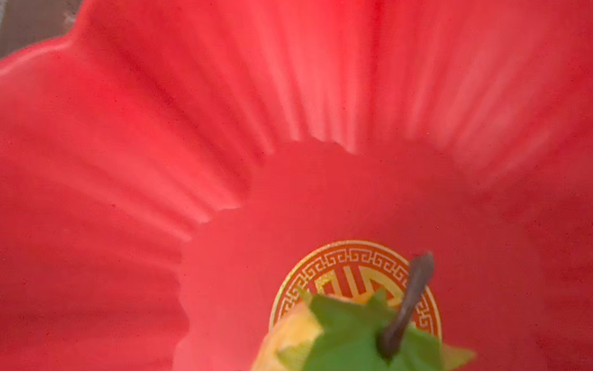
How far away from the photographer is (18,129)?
0.118 m

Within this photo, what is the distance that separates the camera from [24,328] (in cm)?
12.2

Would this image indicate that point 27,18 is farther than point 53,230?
Yes

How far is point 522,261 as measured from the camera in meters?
0.128

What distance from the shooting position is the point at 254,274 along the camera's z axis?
14.2 cm

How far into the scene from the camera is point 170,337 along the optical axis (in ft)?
0.464

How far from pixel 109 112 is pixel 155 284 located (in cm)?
5.8

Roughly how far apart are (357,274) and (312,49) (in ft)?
0.246

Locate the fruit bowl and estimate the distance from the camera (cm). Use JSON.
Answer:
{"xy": [387, 34], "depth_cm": 12.4}

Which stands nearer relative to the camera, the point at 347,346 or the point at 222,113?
the point at 347,346

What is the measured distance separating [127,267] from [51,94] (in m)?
0.057

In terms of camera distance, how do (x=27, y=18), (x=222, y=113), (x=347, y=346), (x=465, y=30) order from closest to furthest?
(x=347, y=346), (x=465, y=30), (x=222, y=113), (x=27, y=18)

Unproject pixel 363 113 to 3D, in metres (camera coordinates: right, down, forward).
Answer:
(0.025, -0.025, 0.140)

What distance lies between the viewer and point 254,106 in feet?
0.453

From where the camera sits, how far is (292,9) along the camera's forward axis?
12.2cm

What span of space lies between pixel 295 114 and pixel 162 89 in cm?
4.5

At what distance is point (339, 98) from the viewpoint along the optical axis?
0.139 meters

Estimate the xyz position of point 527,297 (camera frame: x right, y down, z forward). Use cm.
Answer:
(8.0, 3.6, 12.7)
